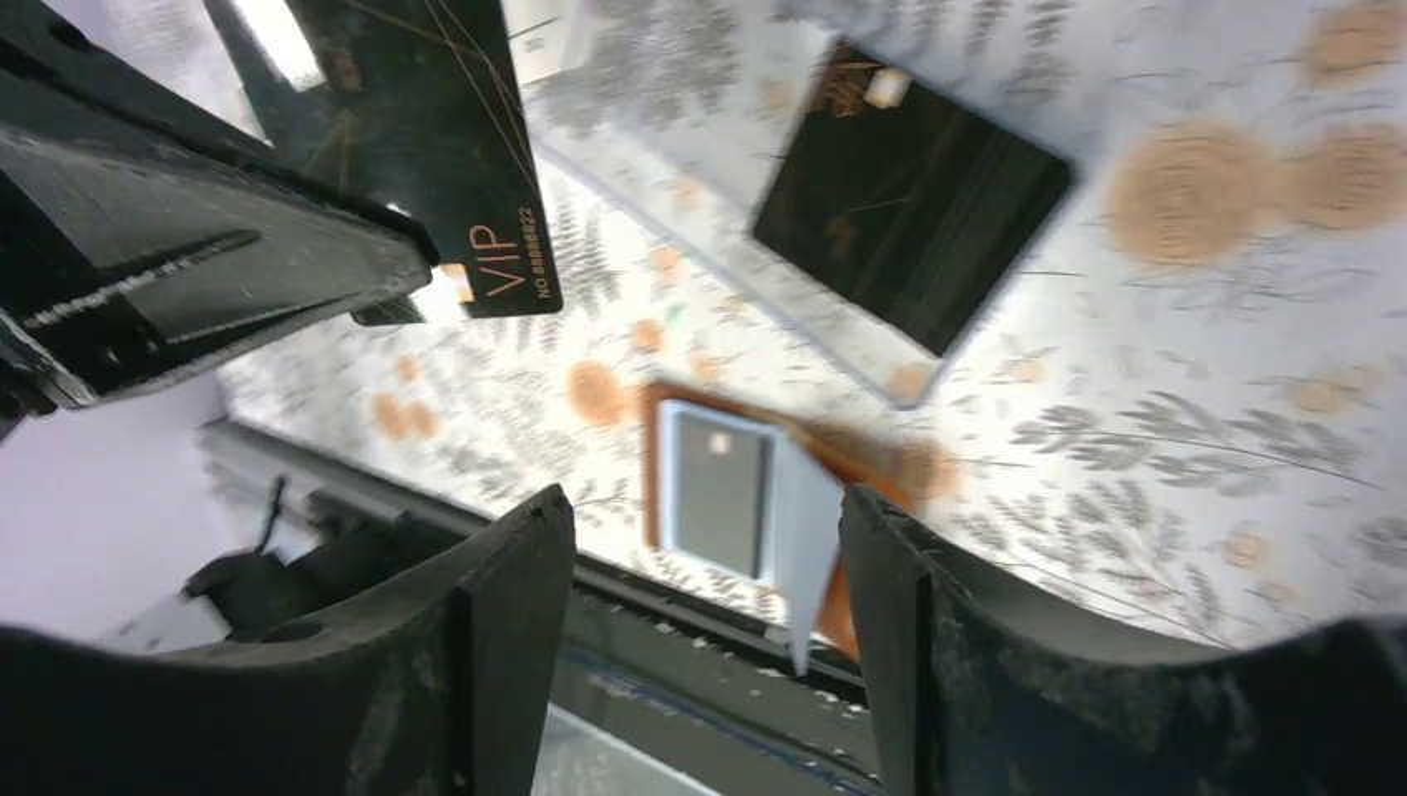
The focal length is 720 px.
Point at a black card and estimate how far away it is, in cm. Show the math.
Position in the image: (916, 194)
Opposite edges: (794, 138), (1009, 263)
Size in pixels = √((1009 − 794)² + (263 − 138)²) = 249 px
Real size ≈ 9.2 cm
Depth = focal length × real size ÷ size in pixels = 720 × 9.2 ÷ 249 = 26.6 cm
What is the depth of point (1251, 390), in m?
0.242
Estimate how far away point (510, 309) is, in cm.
18.7
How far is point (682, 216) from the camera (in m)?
0.338
